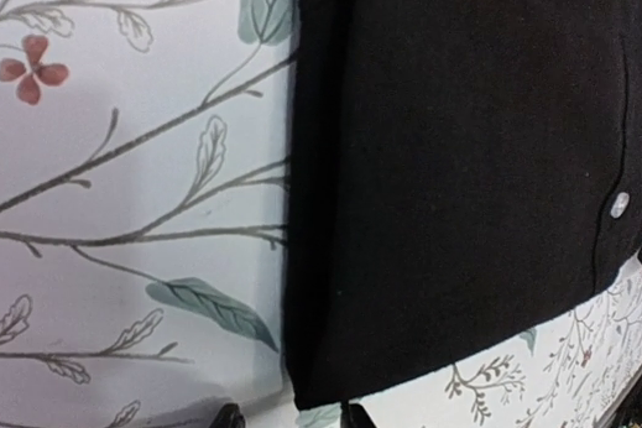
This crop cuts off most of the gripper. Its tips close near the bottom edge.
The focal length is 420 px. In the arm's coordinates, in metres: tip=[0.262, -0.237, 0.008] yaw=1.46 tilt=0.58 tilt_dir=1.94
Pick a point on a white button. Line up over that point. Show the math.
White button: pixel (621, 203)
Spot straight below the gripper: (278, 404)
Gap right in the picture ≈ 0.199 m
Gap up in the picture ≈ 0.036 m
Picture right, in the arm's axes = (cos(yaw), sin(yaw)) = (cos(1.46), sin(1.46)) = (0.111, 0.994)
Picture up, in the arm's axes = (-sin(yaw), cos(yaw)) = (-0.994, 0.111)
Move = gap right * picture right + gap up * picture up = 0.199 * (0.111, 0.994) + 0.036 * (-0.994, 0.111) = (-0.014, 0.202) m
Target = tip + move = (0.262, -0.237) + (-0.014, 0.202) = (0.248, -0.035) m
Length of the move = sqrt((-0.014)^2 + 0.202^2) = 0.202 m
Lined up before moving (within 0.02 m)? 0.202 >= 0.02, so no
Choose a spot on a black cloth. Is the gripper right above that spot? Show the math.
Black cloth: pixel (478, 100)
Spot straight below the gripper: (278, 404)
Gap right in the picture ≈ 0.061 m
Gap up in the picture ≈ 0.077 m
Picture right, in the arm's axes = (cos(yaw), sin(yaw)) = (cos(1.46), sin(1.46)) = (0.111, 0.994)
Picture up, in the arm's axes = (-sin(yaw), cos(yaw)) = (-0.994, 0.111)
Move = gap right * picture right + gap up * picture up = 0.061 * (0.111, 0.994) + 0.077 * (-0.994, 0.111) = (-0.070, 0.069) m
Target = tip + move = (0.262, -0.237) + (-0.070, 0.069) = (0.192, -0.168) m
Length of the move = sqrt((-0.070)^2 + 0.069^2) = 0.098 m
Lined up (within 0.02 m)? 0.098 >= 0.02, so no
